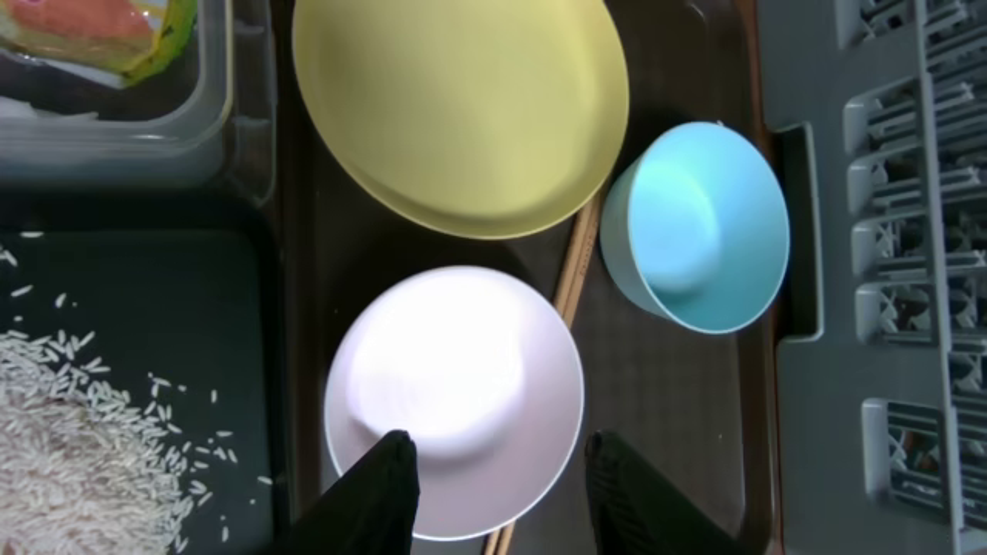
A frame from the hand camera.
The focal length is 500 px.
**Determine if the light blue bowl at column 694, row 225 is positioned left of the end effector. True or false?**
false

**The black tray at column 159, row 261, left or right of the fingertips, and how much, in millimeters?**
That's 149 mm left.

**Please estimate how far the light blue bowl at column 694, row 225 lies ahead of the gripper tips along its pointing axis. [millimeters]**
Around 242 mm forward.

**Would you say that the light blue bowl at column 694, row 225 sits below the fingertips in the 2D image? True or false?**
False.

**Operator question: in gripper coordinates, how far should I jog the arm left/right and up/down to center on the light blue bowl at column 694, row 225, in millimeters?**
Move 131 mm right and 42 mm down.

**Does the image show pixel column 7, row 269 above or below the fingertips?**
In the image, pixel column 7, row 269 is above the fingertips.

